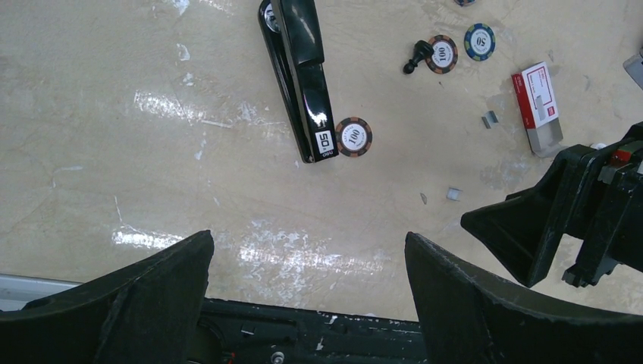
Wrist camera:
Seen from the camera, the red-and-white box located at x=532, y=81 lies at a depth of 367 millimetres.
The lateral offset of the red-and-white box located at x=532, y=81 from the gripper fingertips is 243 millimetres right.
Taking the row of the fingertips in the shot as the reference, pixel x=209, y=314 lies below it.
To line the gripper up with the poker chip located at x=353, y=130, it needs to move 36 millimetres right.
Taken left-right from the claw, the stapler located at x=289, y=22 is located 19 millimetres left.
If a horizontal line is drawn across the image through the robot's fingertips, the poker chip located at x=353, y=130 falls above it.
